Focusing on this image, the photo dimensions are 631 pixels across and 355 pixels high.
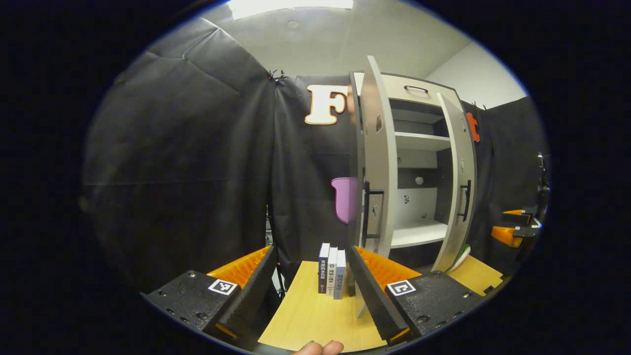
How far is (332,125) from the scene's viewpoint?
804 mm

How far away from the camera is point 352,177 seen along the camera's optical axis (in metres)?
0.66

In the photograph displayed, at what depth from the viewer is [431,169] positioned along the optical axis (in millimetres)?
676

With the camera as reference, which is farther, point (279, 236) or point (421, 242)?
point (279, 236)

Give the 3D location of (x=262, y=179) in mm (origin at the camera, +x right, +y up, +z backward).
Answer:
(-243, 1, -706)

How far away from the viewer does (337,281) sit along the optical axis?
0.51 metres

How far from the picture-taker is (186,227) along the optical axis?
0.30 metres

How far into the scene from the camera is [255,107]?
614mm

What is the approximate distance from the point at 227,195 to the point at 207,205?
9.4 cm

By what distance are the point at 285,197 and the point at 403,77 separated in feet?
2.87

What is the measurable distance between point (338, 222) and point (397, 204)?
350 mm

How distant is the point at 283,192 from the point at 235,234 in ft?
1.27

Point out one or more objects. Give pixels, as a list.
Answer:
- bench (316,316)

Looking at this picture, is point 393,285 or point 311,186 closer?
point 393,285

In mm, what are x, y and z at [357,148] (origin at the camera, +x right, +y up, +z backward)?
(135, 113, -473)

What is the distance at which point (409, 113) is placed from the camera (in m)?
0.57

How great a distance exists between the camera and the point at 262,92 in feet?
2.21
